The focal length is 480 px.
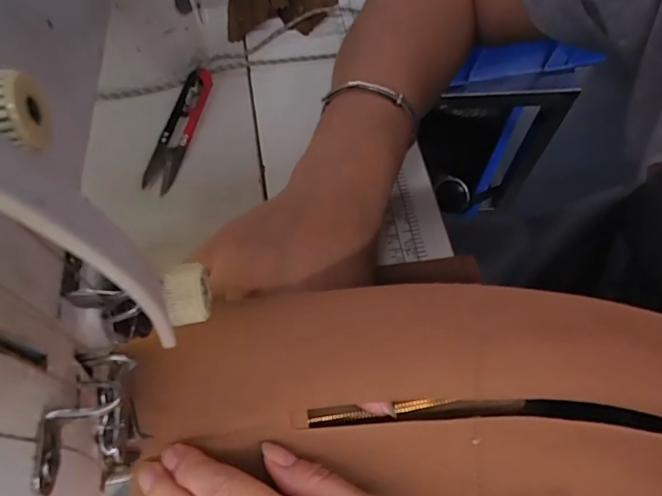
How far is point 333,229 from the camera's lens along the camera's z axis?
249mm

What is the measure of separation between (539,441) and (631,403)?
4.7 centimetres

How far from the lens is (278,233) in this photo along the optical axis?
0.246m

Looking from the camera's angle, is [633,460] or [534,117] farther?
[534,117]

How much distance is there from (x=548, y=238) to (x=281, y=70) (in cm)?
28.3

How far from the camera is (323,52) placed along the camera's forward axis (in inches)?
15.02

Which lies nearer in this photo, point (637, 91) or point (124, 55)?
point (637, 91)

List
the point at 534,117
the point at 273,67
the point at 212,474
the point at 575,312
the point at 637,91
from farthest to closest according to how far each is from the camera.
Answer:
1. the point at 534,117
2. the point at 273,67
3. the point at 637,91
4. the point at 212,474
5. the point at 575,312

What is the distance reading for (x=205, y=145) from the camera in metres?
0.344

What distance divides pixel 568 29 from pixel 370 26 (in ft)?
0.412

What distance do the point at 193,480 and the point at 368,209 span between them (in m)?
0.159

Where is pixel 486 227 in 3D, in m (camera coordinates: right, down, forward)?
(0.163, -0.021, 0.501)

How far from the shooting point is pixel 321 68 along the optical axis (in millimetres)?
379

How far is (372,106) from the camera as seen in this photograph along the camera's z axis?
27.6cm

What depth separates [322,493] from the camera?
0.223m

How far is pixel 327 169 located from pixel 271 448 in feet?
0.480

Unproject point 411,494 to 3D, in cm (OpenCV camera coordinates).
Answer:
(4.0, 12.3, 23.9)

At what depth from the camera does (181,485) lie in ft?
0.749

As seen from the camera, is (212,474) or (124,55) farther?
(124,55)

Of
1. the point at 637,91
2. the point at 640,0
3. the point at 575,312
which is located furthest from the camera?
the point at 637,91

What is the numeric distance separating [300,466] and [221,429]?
0.147 feet

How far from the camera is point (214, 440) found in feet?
0.807

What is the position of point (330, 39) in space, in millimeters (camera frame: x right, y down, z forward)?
(-1, -171, 393)
